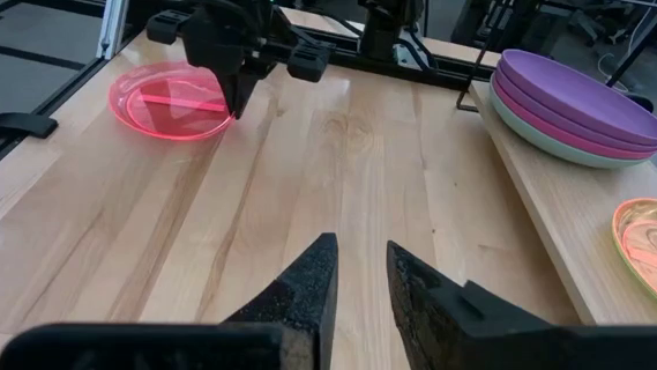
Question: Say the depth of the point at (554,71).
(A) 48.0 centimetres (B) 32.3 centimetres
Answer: A

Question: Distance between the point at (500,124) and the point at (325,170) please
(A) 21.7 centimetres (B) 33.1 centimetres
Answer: A

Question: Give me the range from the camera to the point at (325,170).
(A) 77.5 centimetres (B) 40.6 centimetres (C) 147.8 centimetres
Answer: B

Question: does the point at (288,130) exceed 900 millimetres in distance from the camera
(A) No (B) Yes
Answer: A

